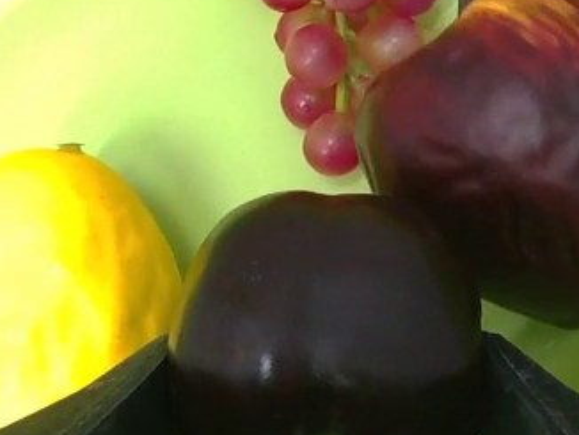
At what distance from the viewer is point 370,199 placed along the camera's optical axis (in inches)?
5.38

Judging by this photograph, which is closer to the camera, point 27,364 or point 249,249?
point 249,249

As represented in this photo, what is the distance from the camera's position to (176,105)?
0.799ft

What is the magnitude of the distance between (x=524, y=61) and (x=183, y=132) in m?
0.130

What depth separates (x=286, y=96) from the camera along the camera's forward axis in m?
0.216

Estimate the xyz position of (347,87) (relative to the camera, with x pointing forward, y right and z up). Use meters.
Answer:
(0.206, 0.017, 0.038)

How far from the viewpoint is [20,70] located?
26.5 cm

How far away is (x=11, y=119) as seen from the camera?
264 mm

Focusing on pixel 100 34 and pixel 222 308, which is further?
pixel 100 34

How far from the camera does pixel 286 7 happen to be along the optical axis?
8.04 inches

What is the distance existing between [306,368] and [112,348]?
0.295ft

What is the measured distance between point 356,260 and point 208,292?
0.089 feet

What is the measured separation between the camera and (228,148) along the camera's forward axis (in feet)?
0.773

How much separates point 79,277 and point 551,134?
0.408 ft

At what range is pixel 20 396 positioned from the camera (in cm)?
18.3

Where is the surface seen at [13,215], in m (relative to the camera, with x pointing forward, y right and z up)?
(0.194, -0.073, 0.000)

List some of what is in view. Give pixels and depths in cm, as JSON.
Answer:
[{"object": "bigger dark red fruit", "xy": [542, 160], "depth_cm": 14.0}, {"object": "lemon", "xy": [55, 276], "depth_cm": 18.9}, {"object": "dark plum", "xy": [320, 304], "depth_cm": 11.7}]

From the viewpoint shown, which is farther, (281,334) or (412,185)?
(412,185)
